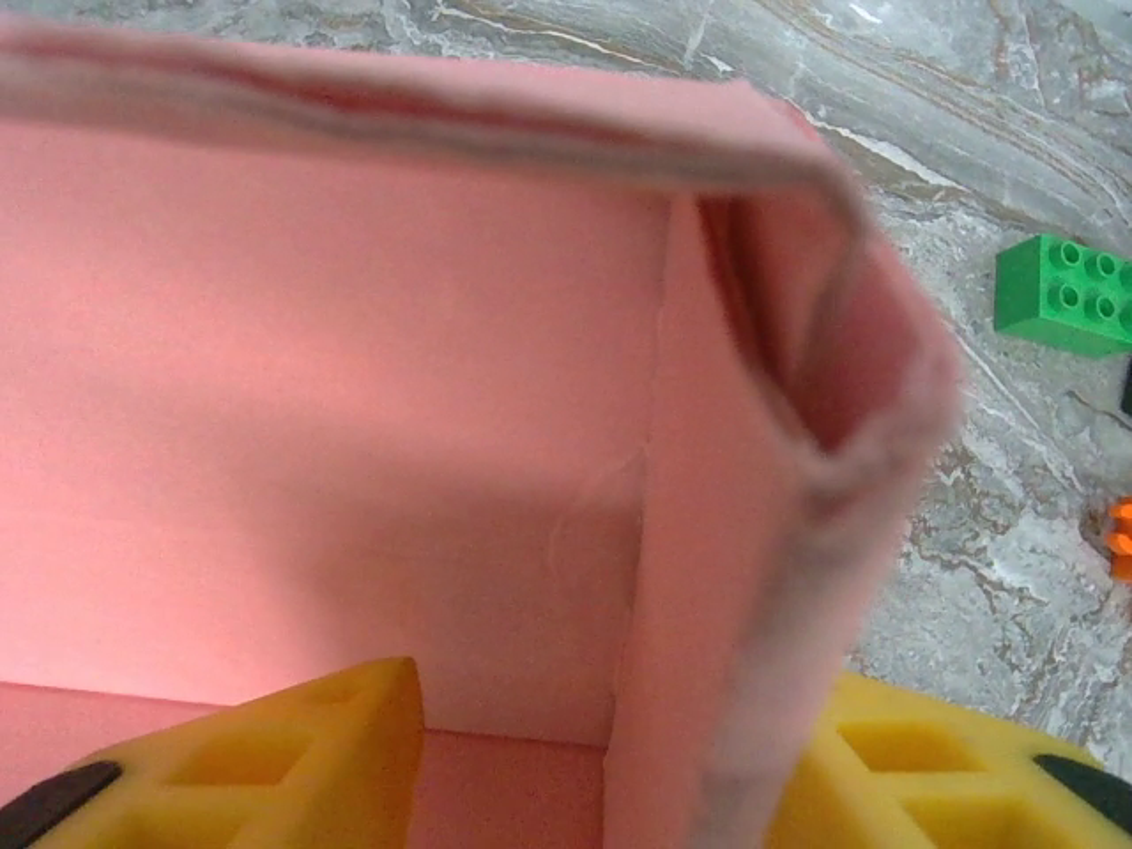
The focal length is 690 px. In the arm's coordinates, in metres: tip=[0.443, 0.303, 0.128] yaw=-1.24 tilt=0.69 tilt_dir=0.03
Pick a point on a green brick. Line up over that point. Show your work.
Green brick: at (1065, 292)
Where the gripper would land: (486, 628)
Error right in the picture: about 0.201 m
Error up in the picture: about 0.109 m
Picture right, in the arm's axes = (cos(yaw), sin(yaw)) = (cos(-1.24), sin(-1.24)) = (0.325, -0.946)
Picture up, in the arm's axes = (-sin(yaw), cos(yaw)) = (0.946, 0.325)
Move = error right * picture right + error up * picture up = 0.201 * (0.325, -0.946) + 0.109 * (0.946, 0.325) = (0.168, -0.155) m
Goal = tip + move = (0.443, 0.303) + (0.168, -0.155) = (0.611, 0.148) m
Distance to move = sqrt(0.168^2 + (-0.155)^2) = 0.229 m
Lined up before the move (within 0.02 m)? 0.229 >= 0.02, so no
